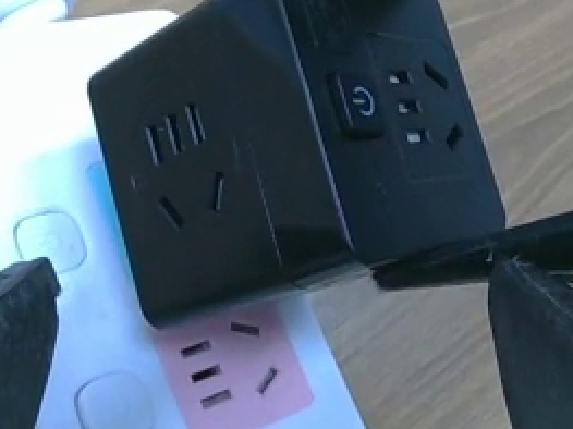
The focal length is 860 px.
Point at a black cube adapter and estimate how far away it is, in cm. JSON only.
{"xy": [293, 144], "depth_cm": 15.0}
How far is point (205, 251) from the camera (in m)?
0.165
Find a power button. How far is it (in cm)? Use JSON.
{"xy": [351, 90], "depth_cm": 15.5}
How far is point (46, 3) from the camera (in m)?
0.236
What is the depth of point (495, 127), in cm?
32.6
